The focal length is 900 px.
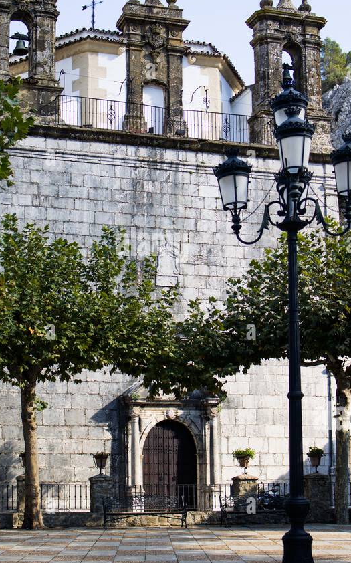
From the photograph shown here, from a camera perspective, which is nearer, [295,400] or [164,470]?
[295,400]

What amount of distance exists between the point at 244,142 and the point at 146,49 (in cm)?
389

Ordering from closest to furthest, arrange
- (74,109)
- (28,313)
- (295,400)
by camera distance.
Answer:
(295,400) < (28,313) < (74,109)

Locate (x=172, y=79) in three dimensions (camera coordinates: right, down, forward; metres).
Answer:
(-0.09, -5.67, 25.15)

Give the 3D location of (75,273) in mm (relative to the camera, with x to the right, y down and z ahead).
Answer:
(-2178, -167, 19449)

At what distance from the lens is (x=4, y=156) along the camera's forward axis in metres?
9.42

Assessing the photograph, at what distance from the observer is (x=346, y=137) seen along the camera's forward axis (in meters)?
11.5

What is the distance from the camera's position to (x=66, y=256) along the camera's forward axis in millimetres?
19114

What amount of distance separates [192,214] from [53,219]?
3.83 meters

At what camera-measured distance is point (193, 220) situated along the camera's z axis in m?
24.4

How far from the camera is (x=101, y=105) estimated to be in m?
26.0

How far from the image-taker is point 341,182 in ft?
36.4

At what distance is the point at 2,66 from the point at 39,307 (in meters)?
8.43

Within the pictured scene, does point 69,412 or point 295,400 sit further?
point 69,412

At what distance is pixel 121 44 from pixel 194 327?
38.7ft

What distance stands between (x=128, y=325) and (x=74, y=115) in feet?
26.4

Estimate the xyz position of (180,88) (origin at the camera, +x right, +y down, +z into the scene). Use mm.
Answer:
(149, -5422, 25219)

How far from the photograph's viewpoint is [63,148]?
23.7 meters

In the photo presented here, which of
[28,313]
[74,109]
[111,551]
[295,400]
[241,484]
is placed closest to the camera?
[295,400]

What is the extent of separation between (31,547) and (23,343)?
478cm

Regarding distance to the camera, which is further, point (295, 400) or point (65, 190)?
point (65, 190)

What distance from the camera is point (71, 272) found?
62.7 feet

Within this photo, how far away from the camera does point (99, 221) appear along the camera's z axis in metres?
23.7
